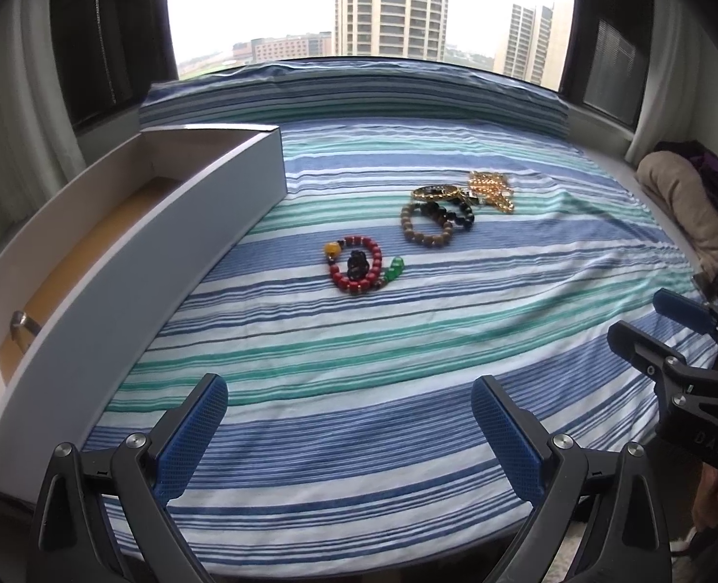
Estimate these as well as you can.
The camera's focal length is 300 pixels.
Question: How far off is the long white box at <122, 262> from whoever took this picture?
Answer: around 7.1 inches

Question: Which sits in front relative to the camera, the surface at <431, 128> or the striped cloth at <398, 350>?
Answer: the striped cloth at <398, 350>

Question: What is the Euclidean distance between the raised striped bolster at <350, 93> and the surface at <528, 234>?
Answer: around 19.6 inches

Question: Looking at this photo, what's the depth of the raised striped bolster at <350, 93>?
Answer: around 22.6 inches

